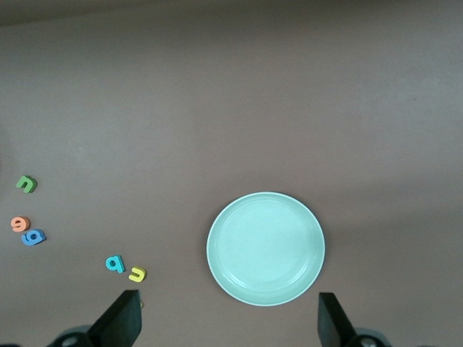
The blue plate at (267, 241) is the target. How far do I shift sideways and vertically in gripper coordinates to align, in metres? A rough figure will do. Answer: right 0.04 metres, then down 0.07 metres
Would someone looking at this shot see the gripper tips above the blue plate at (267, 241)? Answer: no
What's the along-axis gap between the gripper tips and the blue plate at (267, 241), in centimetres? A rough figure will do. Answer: 36 centimetres
